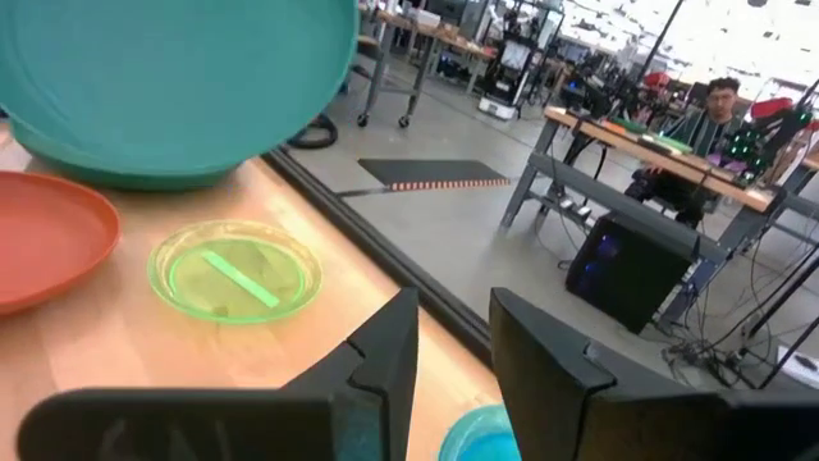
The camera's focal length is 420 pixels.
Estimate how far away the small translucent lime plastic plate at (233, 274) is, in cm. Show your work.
True span ≈ 15.5 cm
Opposite edges: (149, 272), (320, 272)
Span in the image = 320 − 149 = 171 px
Distance = focal length × true span / span in the image = 420 × 15.5 / 171 = 38.1 cm
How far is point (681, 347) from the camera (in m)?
2.132
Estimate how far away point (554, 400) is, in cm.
6.8
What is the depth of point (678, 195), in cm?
236.8
